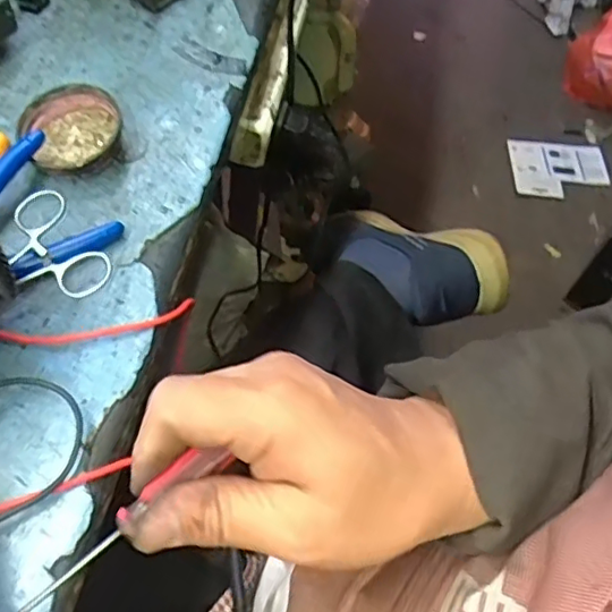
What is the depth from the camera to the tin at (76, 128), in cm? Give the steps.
Edges: (16, 128), (122, 128)
Physical span across the line of sight ≈ 6.5 cm
Span in pixels = 122 - 16 = 106 px
Focal length ≈ 650 px
Distance from the camera = focal length × physical span / span in pixels = 650 × 6.5 / 106 = 39.9 cm
